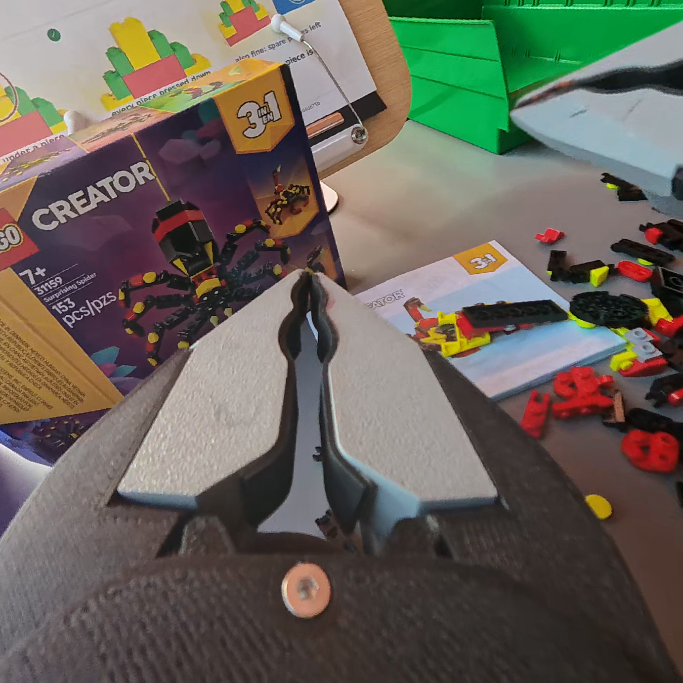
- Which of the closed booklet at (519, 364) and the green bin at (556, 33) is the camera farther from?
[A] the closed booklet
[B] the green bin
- B
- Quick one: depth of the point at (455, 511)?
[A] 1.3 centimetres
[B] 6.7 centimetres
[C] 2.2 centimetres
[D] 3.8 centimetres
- B
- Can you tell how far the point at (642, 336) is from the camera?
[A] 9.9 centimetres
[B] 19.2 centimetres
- B
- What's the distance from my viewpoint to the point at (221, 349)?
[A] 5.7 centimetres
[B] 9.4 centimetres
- B
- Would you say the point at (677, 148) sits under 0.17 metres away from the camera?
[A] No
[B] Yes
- B
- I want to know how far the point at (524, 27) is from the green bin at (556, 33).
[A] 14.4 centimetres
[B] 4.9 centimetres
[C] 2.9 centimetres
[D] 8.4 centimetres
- B
